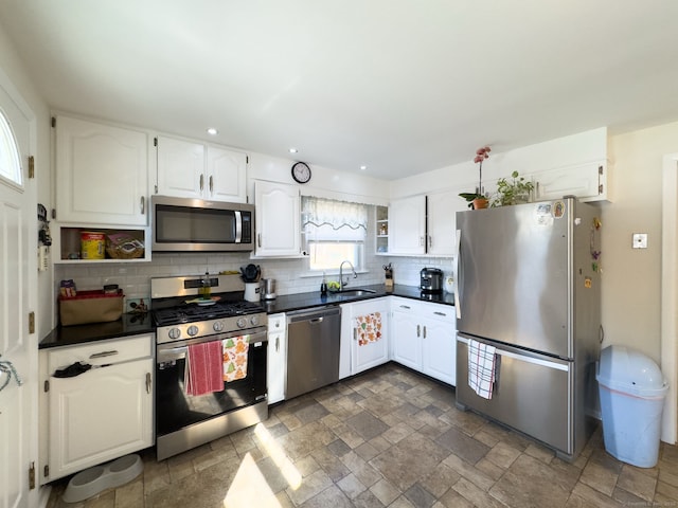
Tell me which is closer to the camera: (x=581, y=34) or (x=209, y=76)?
(x=581, y=34)

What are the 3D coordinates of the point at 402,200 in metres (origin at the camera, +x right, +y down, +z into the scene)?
(0.82, -0.69, 3.63)

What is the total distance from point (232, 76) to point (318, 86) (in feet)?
1.56

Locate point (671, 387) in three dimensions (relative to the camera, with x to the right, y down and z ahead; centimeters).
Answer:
(243, 98, 205)

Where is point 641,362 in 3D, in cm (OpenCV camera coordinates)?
(209, 75, 193)

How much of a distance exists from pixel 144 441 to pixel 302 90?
2494 mm

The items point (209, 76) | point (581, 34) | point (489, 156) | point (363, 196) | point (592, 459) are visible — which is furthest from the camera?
point (363, 196)

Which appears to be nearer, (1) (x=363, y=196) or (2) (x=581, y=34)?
(2) (x=581, y=34)

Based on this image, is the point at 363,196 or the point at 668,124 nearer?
the point at 668,124

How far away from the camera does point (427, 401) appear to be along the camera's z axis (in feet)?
8.66

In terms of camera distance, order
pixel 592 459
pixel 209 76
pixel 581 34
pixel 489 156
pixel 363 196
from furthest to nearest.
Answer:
pixel 363 196, pixel 489 156, pixel 592 459, pixel 209 76, pixel 581 34

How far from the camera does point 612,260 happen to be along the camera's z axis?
7.61 feet

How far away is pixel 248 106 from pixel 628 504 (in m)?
3.29

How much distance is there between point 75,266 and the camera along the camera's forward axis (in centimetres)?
214

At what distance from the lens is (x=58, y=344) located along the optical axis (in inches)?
63.5

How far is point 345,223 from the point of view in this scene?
362cm

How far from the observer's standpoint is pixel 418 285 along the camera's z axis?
3732 mm

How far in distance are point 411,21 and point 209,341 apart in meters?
2.22

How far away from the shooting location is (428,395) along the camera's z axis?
9.02ft

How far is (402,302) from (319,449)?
1715 mm

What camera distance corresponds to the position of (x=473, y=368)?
236 cm

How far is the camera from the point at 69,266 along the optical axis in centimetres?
212

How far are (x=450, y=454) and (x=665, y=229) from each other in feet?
7.46
